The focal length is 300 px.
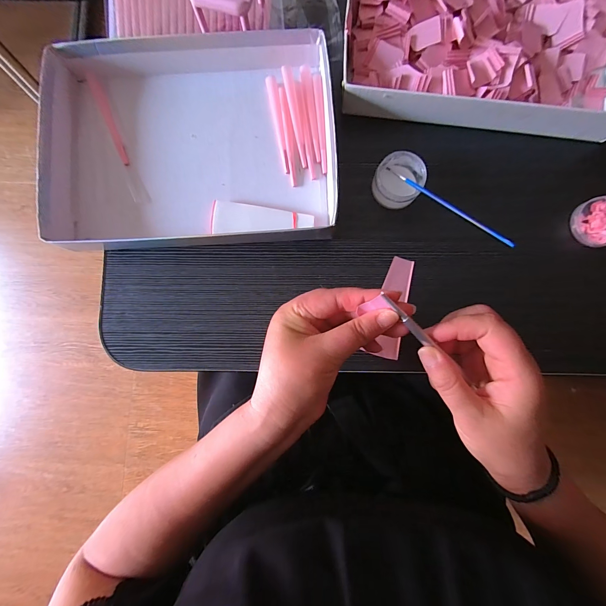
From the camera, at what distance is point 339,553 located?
16.8 centimetres

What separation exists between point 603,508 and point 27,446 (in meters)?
1.618

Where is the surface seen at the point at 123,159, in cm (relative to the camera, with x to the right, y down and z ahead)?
(-20.3, -16.3, 33.5)

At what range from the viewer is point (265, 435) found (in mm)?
212

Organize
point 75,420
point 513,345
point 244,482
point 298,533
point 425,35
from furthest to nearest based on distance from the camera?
1. point 75,420
2. point 425,35
3. point 244,482
4. point 513,345
5. point 298,533

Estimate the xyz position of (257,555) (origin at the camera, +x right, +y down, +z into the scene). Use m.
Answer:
(-0.027, 0.149, 0.175)

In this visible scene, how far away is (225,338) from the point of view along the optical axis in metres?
0.322

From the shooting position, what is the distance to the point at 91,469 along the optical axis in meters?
0.835

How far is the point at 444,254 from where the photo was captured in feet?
1.076

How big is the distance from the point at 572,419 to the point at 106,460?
1215 millimetres

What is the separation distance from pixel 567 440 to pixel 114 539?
3.260 feet

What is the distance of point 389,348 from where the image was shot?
1.038ft

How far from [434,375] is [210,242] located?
25.5cm

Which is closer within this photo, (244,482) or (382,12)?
(244,482)

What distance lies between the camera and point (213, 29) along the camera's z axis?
1.140ft

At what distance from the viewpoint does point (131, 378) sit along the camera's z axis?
83.6 cm

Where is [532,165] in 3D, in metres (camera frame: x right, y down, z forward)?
(0.259, -0.155, 0.333)

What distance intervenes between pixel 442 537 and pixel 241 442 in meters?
0.138

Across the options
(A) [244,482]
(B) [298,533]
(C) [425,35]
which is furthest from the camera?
(C) [425,35]

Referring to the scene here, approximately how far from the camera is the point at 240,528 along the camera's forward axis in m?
0.216

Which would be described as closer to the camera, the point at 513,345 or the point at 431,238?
the point at 513,345

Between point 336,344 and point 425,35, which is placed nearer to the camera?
point 336,344

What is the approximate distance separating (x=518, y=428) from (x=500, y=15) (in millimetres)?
416
